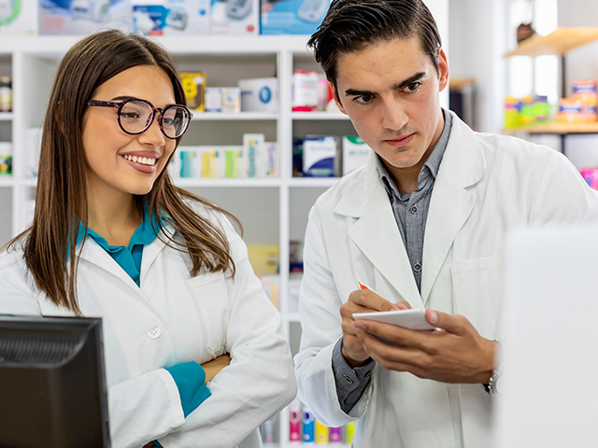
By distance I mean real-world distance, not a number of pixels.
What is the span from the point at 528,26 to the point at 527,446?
16.0ft

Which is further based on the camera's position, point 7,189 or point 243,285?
point 7,189

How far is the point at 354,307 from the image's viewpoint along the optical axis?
1312mm

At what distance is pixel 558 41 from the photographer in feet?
15.3

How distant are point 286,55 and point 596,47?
254 centimetres

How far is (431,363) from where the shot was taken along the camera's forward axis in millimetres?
1219

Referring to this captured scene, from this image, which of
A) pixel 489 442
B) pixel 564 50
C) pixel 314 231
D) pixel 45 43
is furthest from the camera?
pixel 564 50

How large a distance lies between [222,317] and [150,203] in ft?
1.03

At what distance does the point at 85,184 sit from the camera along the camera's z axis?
1.45 metres

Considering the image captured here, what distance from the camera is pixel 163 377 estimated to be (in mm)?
1271

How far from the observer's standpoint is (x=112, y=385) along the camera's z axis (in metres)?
1.27

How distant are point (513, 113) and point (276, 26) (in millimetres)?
2405

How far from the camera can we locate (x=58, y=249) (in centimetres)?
138

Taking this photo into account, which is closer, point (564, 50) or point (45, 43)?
point (45, 43)

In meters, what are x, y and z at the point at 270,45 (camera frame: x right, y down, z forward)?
(-0.14, -0.84, 3.23)

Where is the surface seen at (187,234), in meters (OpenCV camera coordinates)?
(-0.25, 0.02, 1.54)

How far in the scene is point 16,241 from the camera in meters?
1.46

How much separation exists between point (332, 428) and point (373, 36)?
7.75 feet

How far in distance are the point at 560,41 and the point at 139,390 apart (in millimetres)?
4220

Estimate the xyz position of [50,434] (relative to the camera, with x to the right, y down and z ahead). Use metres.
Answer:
(-0.29, 0.24, 0.77)

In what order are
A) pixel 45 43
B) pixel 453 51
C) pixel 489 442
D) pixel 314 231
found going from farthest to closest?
pixel 453 51 > pixel 45 43 > pixel 314 231 > pixel 489 442

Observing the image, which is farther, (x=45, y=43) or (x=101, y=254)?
(x=45, y=43)

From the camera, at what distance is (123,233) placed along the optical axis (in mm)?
1532
